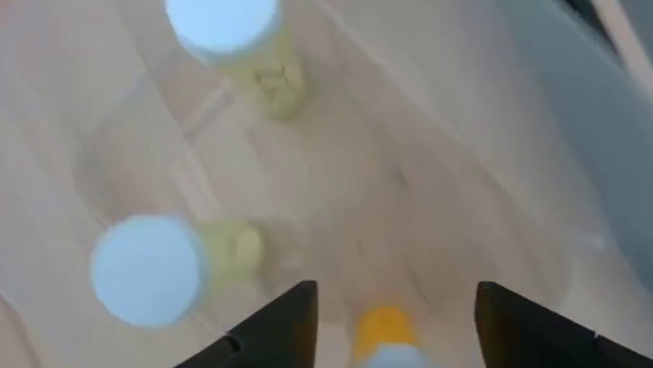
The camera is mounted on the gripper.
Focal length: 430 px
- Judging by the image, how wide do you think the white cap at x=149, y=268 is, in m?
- ~0.029 metres.
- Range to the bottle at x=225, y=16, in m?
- ~0.102 metres.
